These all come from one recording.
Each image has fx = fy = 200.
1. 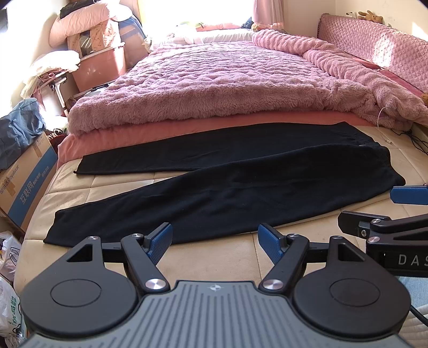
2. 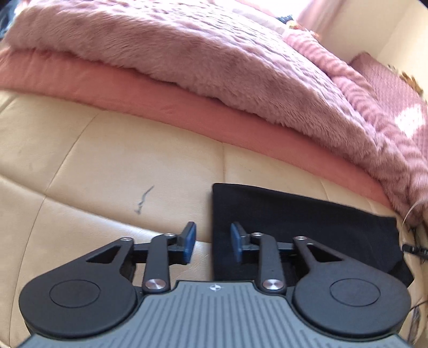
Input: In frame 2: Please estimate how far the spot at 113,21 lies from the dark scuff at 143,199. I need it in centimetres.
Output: 31.0 centimetres
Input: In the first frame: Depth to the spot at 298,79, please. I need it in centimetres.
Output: 64.7 centimetres
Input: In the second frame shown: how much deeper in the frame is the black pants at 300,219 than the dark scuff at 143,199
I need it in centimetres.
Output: 4.4 centimetres
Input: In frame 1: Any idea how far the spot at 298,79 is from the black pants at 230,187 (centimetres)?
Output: 54.2 centimetres
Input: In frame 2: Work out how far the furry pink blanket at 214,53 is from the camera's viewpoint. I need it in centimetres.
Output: 28.4 centimetres
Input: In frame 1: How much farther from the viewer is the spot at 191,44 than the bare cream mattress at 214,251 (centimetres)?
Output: 148.6 centimetres
